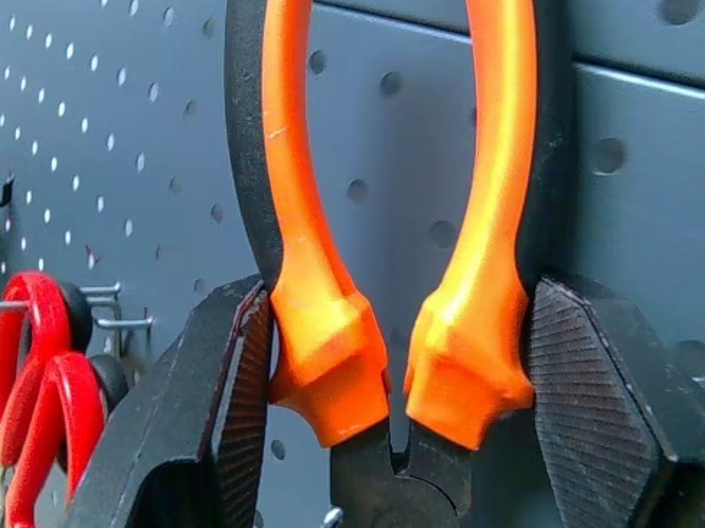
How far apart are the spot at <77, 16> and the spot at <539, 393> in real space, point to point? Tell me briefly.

Straight line: 21.9 cm.

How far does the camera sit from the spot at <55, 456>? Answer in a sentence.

I'd estimate 17.7 cm.

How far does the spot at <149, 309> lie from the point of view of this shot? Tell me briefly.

19.6 cm, roughly.

